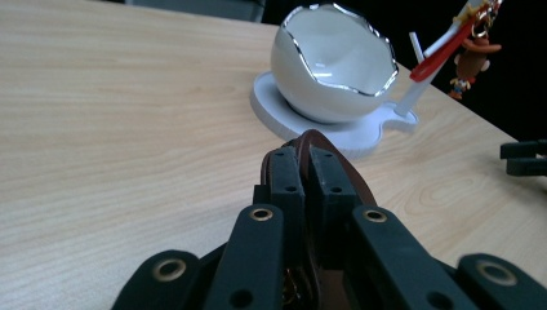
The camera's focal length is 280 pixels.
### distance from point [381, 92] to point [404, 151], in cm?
11.6 centimeters

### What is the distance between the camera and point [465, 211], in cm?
29.9 centimeters

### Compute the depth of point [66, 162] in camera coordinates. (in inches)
7.6 inches

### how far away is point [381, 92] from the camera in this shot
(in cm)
27.6 centimeters

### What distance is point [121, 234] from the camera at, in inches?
6.7 inches

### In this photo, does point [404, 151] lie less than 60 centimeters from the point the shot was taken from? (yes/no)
yes

